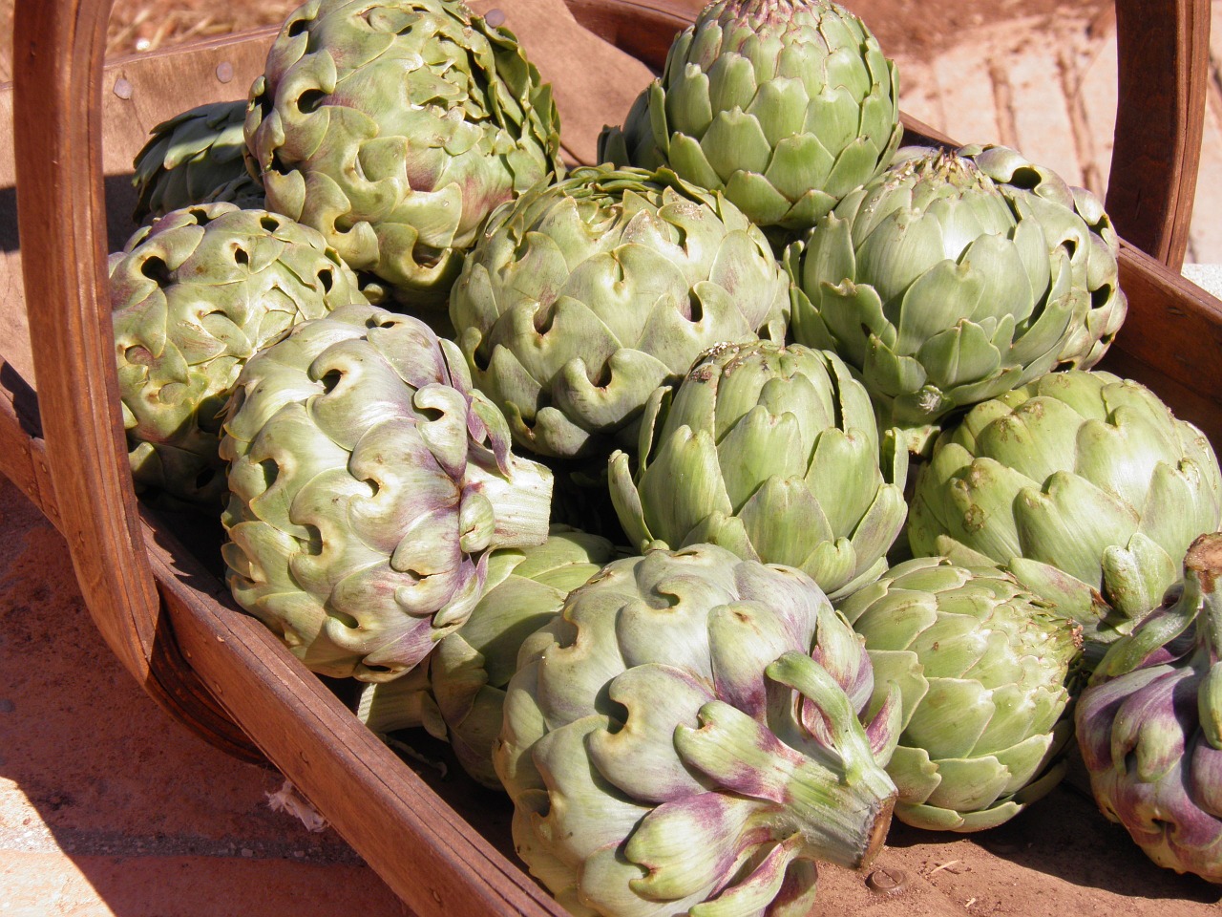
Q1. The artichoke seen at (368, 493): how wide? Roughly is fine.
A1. 10 cm

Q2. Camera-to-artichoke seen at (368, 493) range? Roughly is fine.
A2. 45 cm

